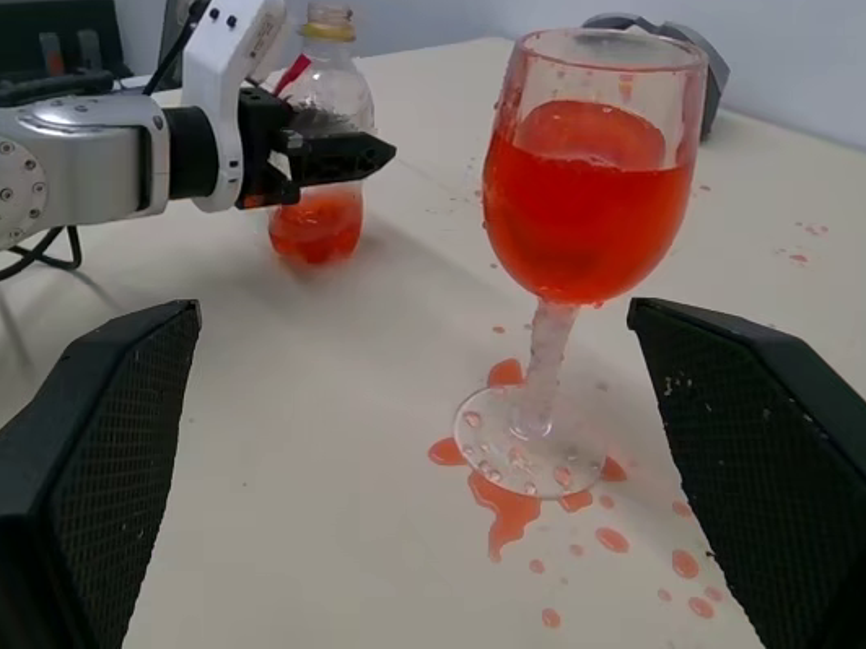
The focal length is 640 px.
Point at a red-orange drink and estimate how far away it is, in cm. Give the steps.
Pixel: (581, 205)
Endpoints: (484, 187), (680, 220)
Size in pixels = √((680 - 484)² + (220 - 187)²) = 199 px
Physical size ≈ 6.3 cm
Distance from the camera = focal length · physical size / size in pixels = 640 · 6.3 / 199 = 20.3 cm
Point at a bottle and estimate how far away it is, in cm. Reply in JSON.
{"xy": [318, 230], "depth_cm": 38.8}
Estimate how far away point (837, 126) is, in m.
0.608
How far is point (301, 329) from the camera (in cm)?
34.9
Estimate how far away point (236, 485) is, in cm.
26.4
